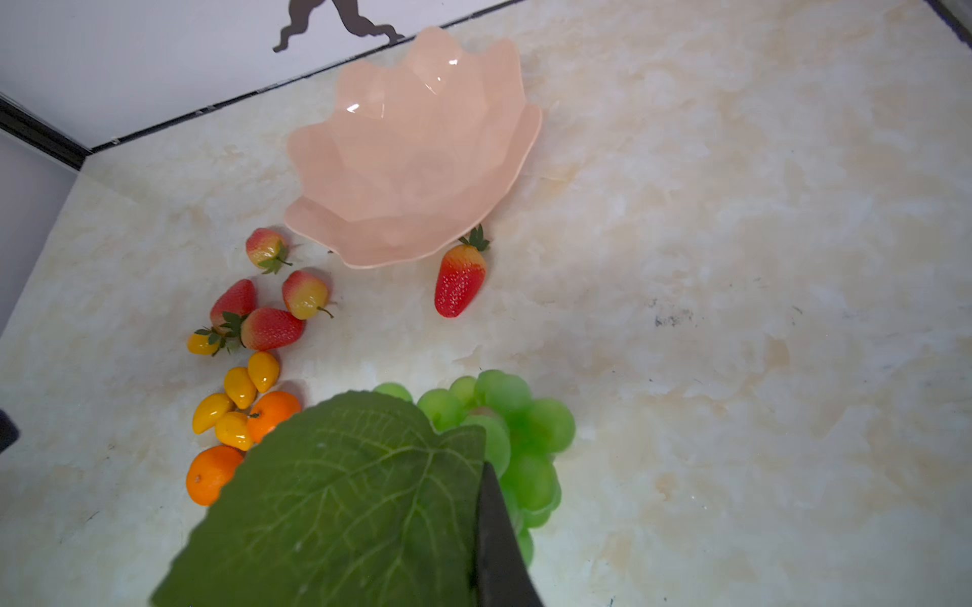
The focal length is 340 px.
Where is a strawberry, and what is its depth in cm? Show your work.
Location: (463, 264)
Endpoints: (440, 266), (485, 276)
Apparent size = √((485 - 440)² + (276 - 266)²) = 46 px
Physical size ≈ 4.1 cm
Depth = focal length · physical size / apparent size = 340 · 4.1 / 46 = 30.3 cm
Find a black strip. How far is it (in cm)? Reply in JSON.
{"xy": [72, 153], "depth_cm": 61.3}
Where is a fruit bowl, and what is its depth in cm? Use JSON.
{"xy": [410, 163], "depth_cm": 39.7}
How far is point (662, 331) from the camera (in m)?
0.258
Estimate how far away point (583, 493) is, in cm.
23.4
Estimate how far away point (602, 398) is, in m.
0.252
